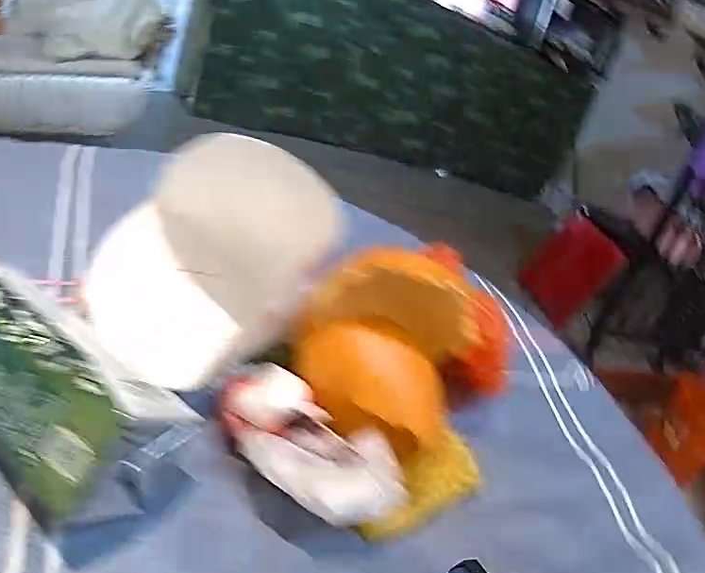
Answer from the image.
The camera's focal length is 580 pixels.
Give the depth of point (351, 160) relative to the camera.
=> I'd say 2331 millimeters.
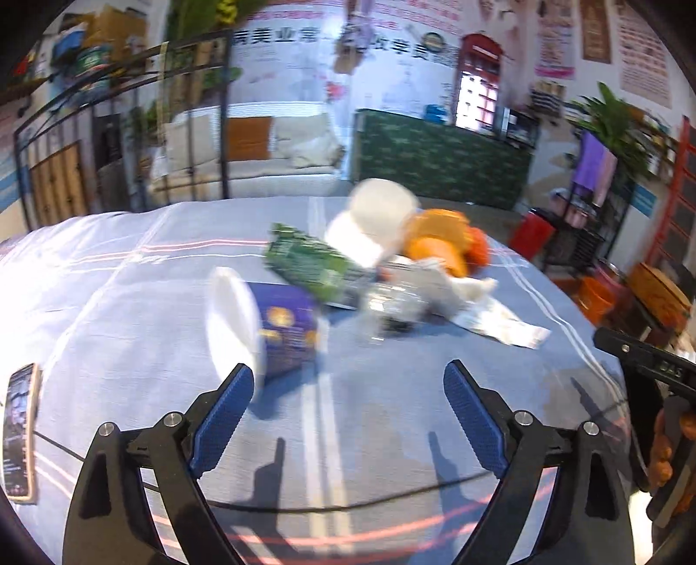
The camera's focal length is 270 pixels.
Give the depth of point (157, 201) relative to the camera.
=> I'd say 1084 millimeters.
